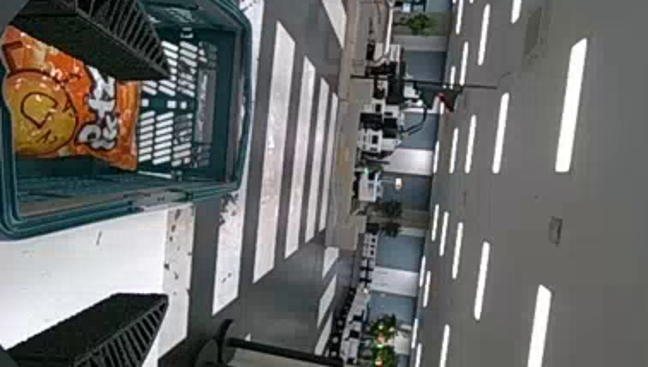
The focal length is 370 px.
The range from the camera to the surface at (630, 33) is 293 centimetres.
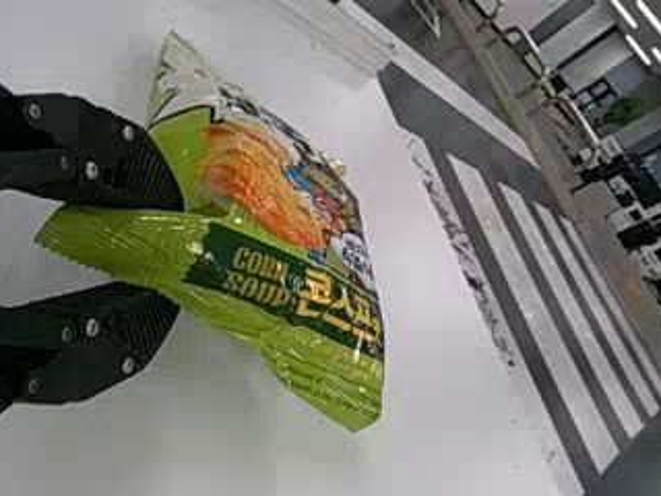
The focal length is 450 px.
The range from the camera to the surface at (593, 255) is 577 centimetres.
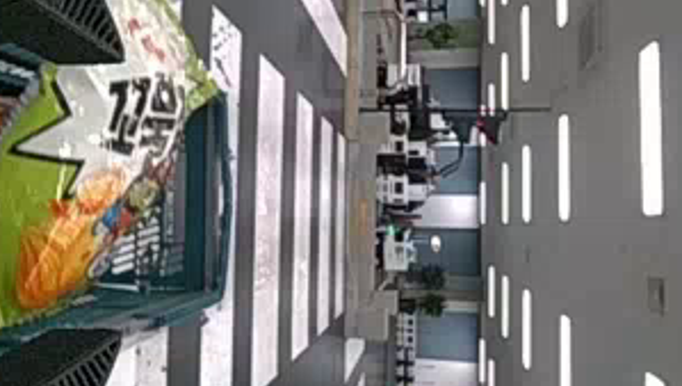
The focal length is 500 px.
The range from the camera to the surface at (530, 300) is 804 centimetres.
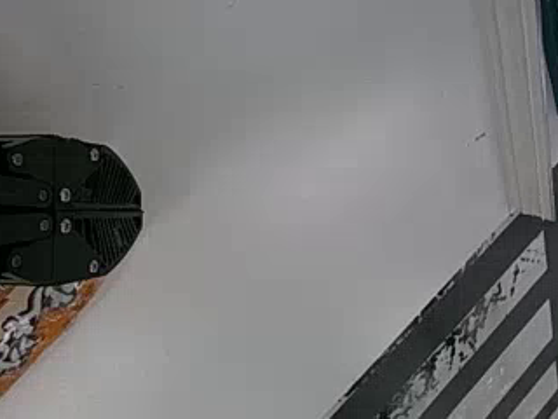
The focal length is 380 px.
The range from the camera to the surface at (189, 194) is 24 centimetres.
